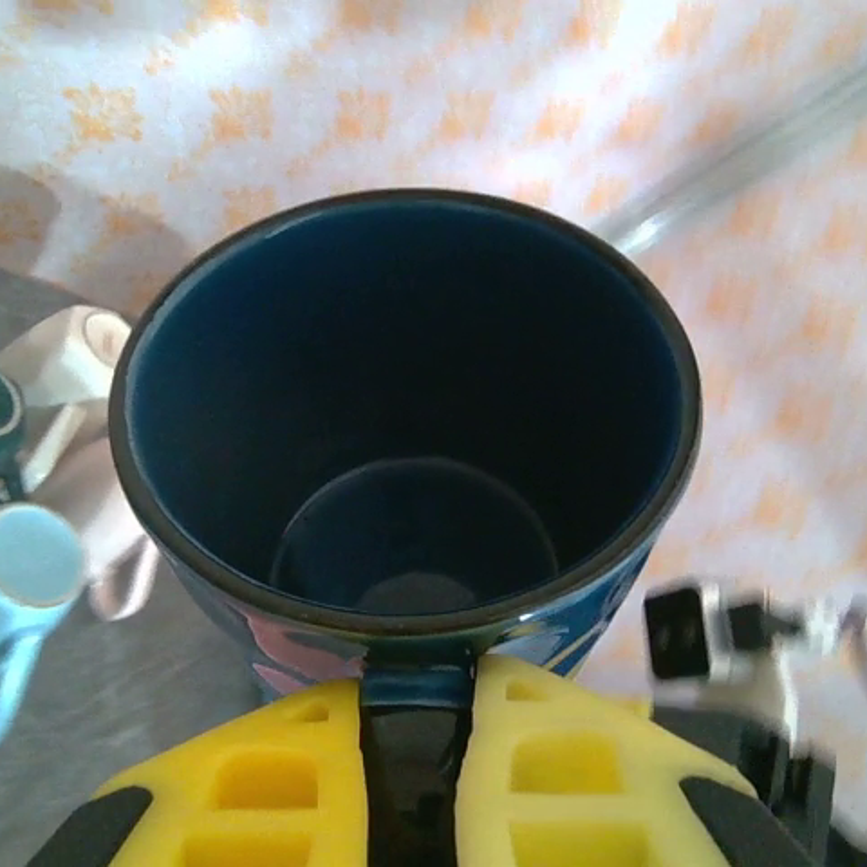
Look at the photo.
Question: If the mug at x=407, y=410 and the handle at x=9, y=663 were both pushed rightward across the camera's view, which of the mug or the handle would be in the lead?
Answer: the mug

Question: If the camera may only move in a straight line, which of the mug or the handle is the longer trip to bump?
Answer: the handle

Question: When pixel columns are numbered from the left, which object has the smaller column index, the handle or the mug?
Answer: the handle

Question: Stretching a string straight from the camera to each, which of the handle or the mug needs less string?
Answer: the mug

